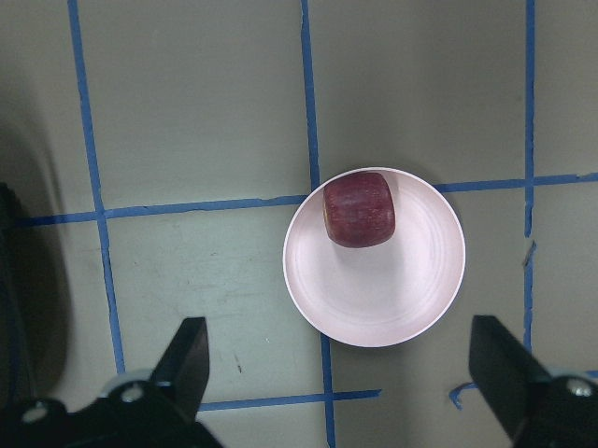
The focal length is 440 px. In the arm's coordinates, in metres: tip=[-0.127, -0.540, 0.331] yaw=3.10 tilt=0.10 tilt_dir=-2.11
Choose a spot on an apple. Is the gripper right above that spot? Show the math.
Apple: at (358, 200)
Spot straight below the gripper: (309, 224)
Offset right in the image ≈ 0.043 m
Offset up in the image ≈ 0.029 m
Image right, in the arm's axes = (cos(yaw), sin(yaw)) = (cos(3.10), sin(3.10)) = (-0.999, 0.042)
Image up, in the arm's axes = (-sin(yaw), cos(yaw)) = (-0.042, -0.999)
Move = offset right × image right + offset up × image up = 0.043 × (-0.999, 0.042) + 0.029 × (-0.042, -0.999) = (-0.044, -0.027) m
New position = tip + move = (-0.127, -0.540) + (-0.044, -0.027) = (-0.171, -0.567) m
Length of the move = √((-0.044)² + (-0.027)²) = 0.052 m
Lined up (within 0.02 m)? 0.052 ≥ 0.02, so no
